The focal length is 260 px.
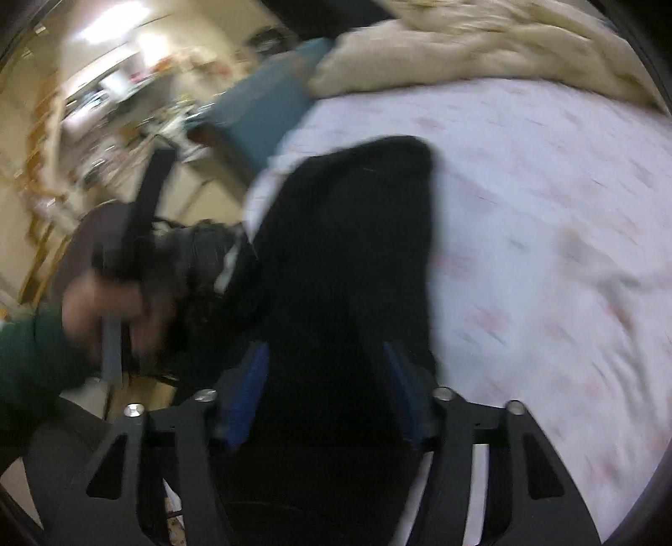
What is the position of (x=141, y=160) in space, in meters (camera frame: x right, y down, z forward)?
(-1.725, -1.104, 1.765)

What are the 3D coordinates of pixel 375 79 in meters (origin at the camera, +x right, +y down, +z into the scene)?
(0.131, -0.540, 0.537)

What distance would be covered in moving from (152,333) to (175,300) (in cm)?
16.3

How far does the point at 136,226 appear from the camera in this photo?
14.7cm

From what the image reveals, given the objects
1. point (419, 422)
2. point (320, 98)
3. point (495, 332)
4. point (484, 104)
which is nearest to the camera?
point (419, 422)

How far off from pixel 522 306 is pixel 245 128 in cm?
53.9

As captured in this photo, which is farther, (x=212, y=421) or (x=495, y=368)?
(x=495, y=368)

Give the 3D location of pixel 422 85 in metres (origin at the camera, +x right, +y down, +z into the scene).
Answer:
(0.248, -0.502, 0.496)

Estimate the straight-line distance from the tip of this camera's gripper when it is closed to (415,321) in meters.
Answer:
0.12

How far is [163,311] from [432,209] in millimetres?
301

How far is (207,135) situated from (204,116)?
0.126 ft

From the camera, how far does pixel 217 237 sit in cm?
45.4

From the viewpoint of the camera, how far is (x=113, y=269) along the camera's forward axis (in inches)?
5.44

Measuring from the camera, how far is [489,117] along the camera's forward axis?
1.065 ft

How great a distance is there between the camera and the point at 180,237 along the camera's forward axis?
1.310 feet

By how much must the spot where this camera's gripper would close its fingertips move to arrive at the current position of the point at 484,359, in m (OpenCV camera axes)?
(0.131, 0.031, 0.052)

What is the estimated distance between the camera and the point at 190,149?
0.76 metres

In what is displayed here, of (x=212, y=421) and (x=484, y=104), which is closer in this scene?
(x=212, y=421)

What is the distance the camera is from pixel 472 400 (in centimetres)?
16.9

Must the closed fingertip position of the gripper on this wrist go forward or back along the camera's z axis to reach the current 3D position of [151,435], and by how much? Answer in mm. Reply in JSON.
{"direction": "back", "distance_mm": 69}

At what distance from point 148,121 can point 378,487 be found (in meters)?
3.22

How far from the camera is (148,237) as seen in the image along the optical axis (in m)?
0.15

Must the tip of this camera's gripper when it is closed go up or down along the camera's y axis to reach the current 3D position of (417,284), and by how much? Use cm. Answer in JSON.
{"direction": "up", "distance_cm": 3.1}

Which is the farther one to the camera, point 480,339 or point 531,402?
point 480,339

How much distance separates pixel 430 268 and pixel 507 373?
0.429ft

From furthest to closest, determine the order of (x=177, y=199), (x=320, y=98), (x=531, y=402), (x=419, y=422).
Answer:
1. (x=177, y=199)
2. (x=320, y=98)
3. (x=531, y=402)
4. (x=419, y=422)

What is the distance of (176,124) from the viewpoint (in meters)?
2.00
